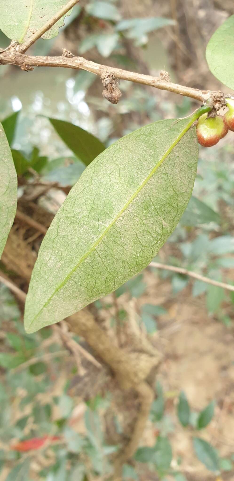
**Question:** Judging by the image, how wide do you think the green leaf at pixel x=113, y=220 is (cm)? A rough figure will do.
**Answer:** roughly 3 cm

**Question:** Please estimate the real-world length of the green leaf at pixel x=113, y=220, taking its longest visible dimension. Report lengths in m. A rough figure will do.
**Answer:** roughly 0.08 m

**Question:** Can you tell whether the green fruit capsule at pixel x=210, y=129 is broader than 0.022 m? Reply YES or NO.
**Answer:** NO

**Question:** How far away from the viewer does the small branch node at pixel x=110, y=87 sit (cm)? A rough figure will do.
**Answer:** roughly 15 cm

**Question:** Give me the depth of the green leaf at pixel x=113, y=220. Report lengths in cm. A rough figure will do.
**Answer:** roughly 15 cm

